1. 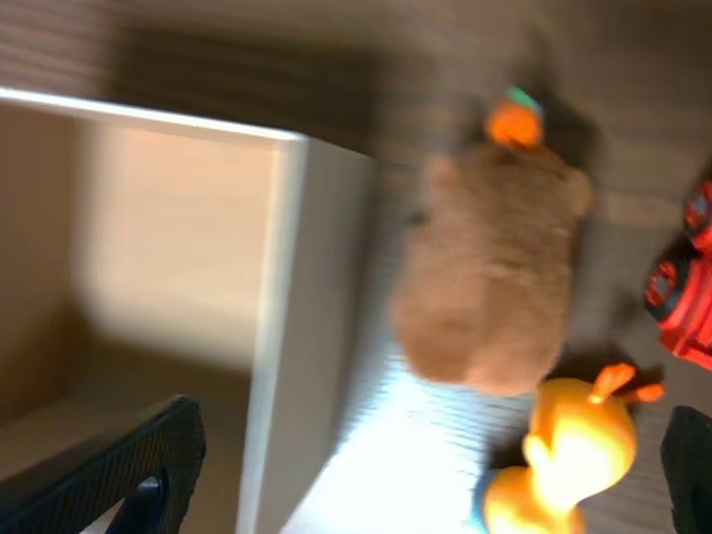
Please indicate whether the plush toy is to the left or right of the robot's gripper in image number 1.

right

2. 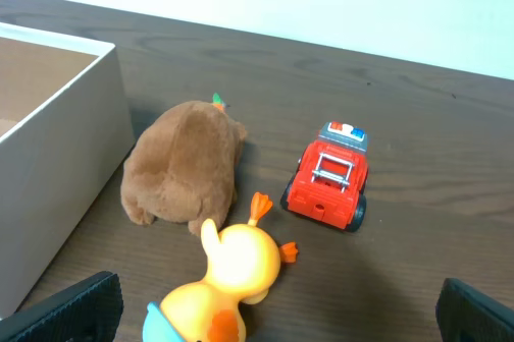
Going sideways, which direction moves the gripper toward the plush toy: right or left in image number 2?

left

